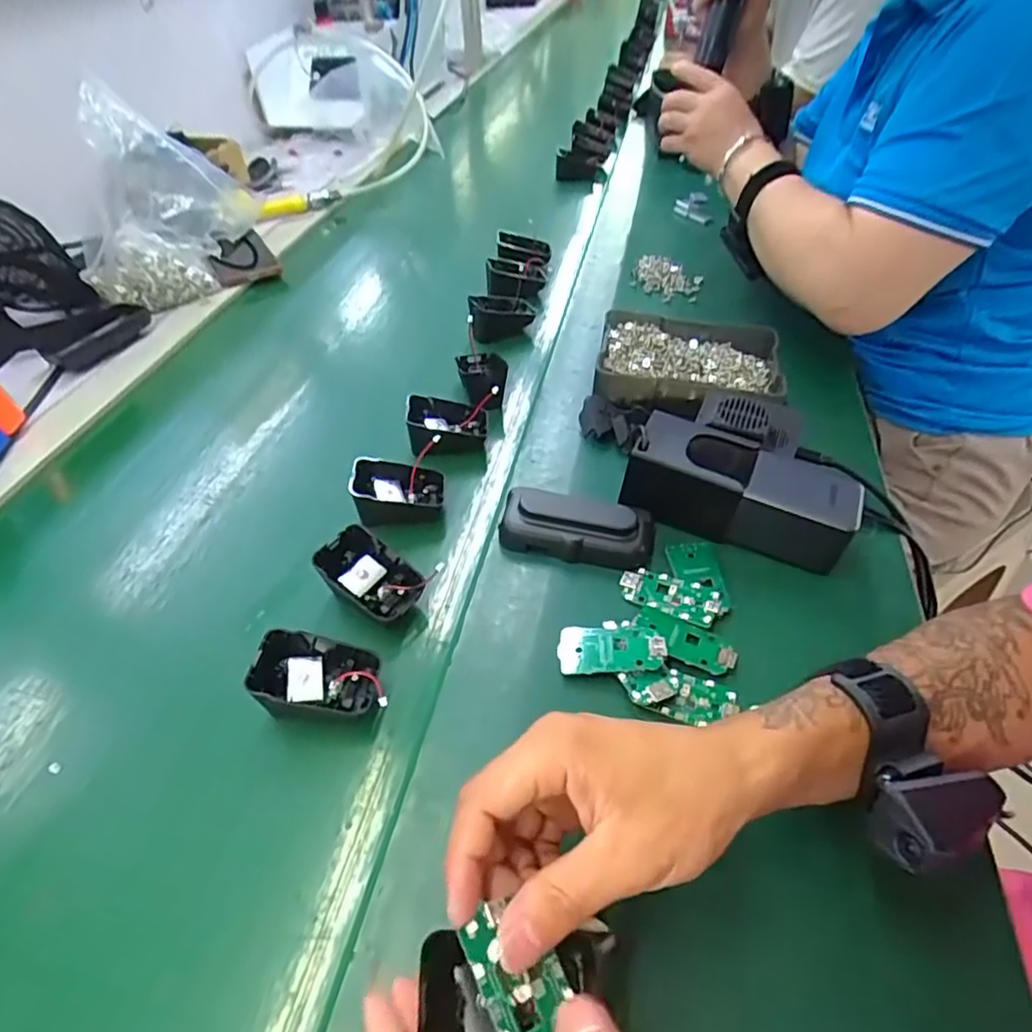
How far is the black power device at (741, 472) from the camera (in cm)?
45.2
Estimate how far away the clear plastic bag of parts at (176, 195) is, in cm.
71.1
